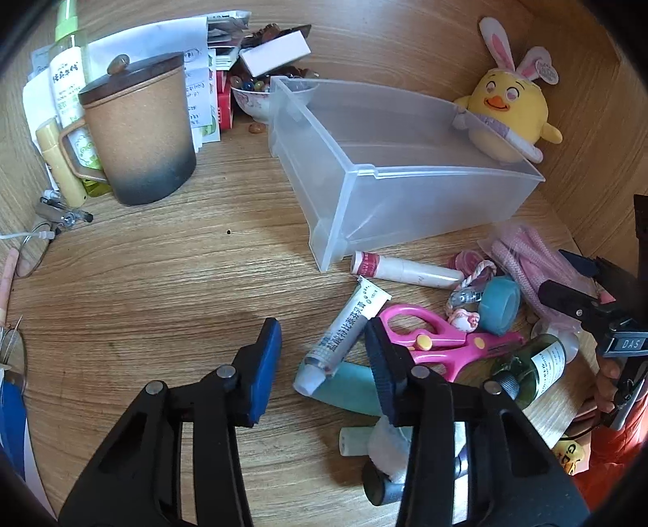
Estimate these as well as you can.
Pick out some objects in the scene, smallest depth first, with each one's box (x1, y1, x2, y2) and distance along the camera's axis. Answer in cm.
1. clear plastic bin: [269, 77, 544, 272]; 10.3 cm
2. teal tape roll: [478, 276, 521, 336]; 13.1 cm
3. pink scissors: [379, 304, 524, 382]; 13.5 cm
4. white ointment tube: [293, 276, 391, 396]; 13.5 cm
5. white ointment tube: [351, 251, 465, 289]; 15.4 cm
6. patterned bowl: [232, 87, 316, 124]; 22.6 cm

